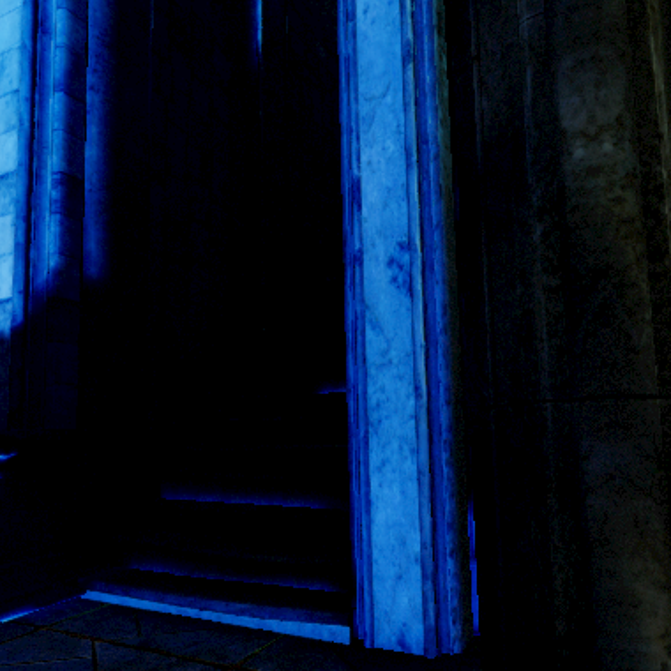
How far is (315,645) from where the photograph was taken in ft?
9.84

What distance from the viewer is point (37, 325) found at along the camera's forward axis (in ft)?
13.9

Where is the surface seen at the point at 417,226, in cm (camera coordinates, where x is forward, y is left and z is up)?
(318, -46, 59)

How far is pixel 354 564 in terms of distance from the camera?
10.4ft

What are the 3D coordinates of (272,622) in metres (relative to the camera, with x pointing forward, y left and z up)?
(3.23, 0.37, -1.70)

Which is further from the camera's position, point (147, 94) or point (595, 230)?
point (147, 94)

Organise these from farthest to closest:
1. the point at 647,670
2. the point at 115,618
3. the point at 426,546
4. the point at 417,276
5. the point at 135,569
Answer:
1. the point at 135,569
2. the point at 115,618
3. the point at 417,276
4. the point at 426,546
5. the point at 647,670

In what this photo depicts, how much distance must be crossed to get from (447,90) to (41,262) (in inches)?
125

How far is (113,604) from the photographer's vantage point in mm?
3780

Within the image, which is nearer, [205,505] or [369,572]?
[369,572]

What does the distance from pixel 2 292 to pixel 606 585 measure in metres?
4.48

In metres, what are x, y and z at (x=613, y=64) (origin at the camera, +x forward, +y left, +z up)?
(1.28, -0.61, 0.59)

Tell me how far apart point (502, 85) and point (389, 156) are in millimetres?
1816

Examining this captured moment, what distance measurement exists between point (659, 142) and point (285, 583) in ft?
10.8

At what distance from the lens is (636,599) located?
1.10m

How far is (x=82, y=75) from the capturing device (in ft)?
15.5

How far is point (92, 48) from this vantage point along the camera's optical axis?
15.7 feet

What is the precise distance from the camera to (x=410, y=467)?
9.88ft

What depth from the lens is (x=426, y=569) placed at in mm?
2877

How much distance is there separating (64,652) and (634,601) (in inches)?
119

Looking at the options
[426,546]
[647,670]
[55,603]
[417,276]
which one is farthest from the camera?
[55,603]

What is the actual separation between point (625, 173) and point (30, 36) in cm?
485

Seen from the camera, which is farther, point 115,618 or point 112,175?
point 112,175
